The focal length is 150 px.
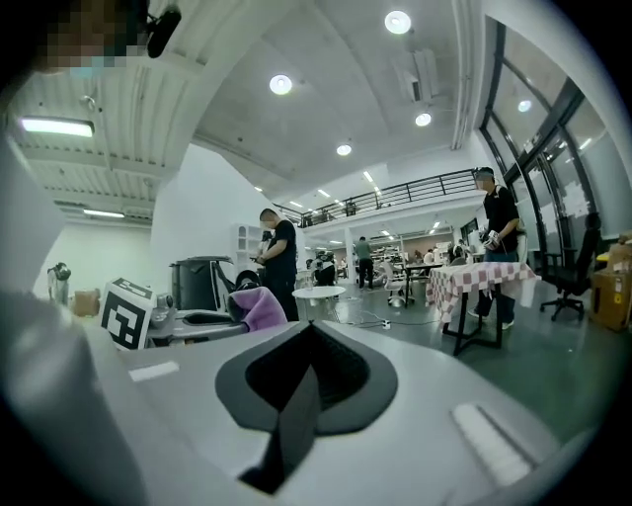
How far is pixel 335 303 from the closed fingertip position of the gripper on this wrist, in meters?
3.385

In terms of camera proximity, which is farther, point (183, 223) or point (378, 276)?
point (378, 276)

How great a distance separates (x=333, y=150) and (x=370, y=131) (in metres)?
1.736

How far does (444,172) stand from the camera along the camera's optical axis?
13.091 feet

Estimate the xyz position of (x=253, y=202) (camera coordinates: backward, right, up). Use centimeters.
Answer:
(-371.0, -159.0, 120.1)

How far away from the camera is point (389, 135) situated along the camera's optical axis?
4.788 m

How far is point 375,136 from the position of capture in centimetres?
490.9

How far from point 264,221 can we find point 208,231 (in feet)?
5.619

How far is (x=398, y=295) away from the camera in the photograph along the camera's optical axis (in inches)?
106.74

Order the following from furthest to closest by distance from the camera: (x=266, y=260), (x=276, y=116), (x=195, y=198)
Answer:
(x=276, y=116) → (x=195, y=198) → (x=266, y=260)

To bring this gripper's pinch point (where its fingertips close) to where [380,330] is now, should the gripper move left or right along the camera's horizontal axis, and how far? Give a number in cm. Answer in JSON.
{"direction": "right", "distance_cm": 87.0}

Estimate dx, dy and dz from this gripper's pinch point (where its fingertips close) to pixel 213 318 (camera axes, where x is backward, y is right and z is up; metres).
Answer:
(-0.083, -0.144, -0.055)

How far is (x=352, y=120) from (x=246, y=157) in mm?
4644

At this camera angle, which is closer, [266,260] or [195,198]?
[266,260]

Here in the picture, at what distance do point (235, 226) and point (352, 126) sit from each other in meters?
5.325

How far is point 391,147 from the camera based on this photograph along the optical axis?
4945mm

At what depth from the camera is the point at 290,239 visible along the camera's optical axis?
60.36 inches

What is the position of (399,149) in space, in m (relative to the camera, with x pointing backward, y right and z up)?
(-4.776, 3.383, 3.843)

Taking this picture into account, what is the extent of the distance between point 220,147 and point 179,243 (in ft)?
17.432

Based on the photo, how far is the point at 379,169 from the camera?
6052mm

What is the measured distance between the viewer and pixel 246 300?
0.206 meters

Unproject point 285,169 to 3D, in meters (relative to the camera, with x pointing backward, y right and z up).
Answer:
(-6.903, -1.371, 3.894)

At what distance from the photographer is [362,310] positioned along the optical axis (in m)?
2.538

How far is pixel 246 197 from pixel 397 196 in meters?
5.150

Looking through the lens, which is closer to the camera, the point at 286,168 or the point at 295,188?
the point at 286,168

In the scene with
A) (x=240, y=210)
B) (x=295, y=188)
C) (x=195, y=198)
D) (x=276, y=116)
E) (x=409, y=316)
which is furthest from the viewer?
(x=295, y=188)

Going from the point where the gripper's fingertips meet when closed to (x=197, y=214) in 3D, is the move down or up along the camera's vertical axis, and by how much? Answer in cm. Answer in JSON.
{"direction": "up", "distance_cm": 66.2}
